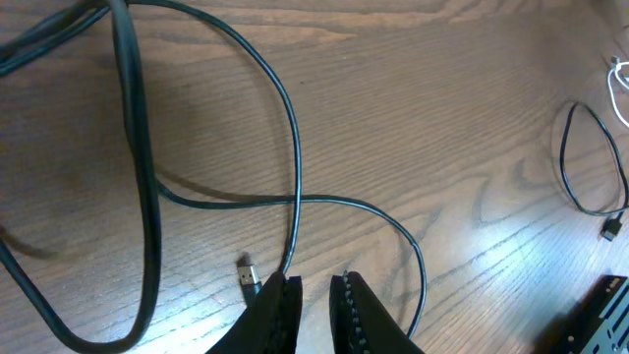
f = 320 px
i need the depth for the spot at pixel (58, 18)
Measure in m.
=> 0.188 m
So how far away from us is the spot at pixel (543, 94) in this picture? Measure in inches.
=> 17.0 in
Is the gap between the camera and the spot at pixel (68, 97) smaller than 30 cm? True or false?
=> True
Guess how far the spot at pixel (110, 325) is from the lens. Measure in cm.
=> 18.0 cm
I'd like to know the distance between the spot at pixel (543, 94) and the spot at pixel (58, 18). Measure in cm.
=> 52.2 cm
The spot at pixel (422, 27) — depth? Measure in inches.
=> 13.3 in
